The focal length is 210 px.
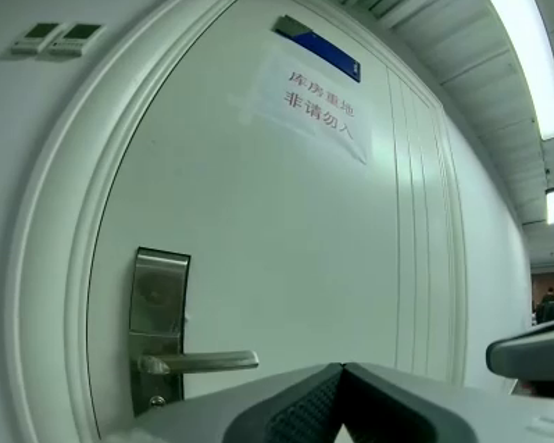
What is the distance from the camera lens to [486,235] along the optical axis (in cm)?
79.4

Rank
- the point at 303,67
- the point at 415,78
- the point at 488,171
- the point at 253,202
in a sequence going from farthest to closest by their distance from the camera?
the point at 488,171
the point at 415,78
the point at 303,67
the point at 253,202

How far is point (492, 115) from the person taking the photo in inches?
39.23

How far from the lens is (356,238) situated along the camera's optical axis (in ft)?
1.342

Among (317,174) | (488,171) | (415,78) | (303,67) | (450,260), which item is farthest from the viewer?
(488,171)

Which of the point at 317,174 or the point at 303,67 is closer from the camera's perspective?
the point at 317,174

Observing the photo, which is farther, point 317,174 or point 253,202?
point 317,174

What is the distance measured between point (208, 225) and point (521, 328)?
2.720 meters

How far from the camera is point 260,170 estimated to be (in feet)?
1.192

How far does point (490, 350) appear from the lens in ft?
0.272

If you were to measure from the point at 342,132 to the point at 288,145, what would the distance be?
0.530ft

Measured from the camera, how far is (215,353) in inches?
8.63

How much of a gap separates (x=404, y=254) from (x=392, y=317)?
166 mm

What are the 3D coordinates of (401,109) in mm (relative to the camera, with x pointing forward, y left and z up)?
(643, -428, 433)

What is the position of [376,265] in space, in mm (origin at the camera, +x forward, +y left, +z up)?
(413, -217, -95)

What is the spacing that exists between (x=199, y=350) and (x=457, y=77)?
1.828 metres

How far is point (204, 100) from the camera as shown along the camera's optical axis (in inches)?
13.91

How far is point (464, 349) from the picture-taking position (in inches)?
18.03

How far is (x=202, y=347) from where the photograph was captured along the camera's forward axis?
260 mm

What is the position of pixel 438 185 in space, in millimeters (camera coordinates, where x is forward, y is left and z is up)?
(632, -584, 157)

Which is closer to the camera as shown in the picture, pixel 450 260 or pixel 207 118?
pixel 207 118

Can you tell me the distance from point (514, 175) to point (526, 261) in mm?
1455

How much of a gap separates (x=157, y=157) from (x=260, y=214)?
6.94 inches
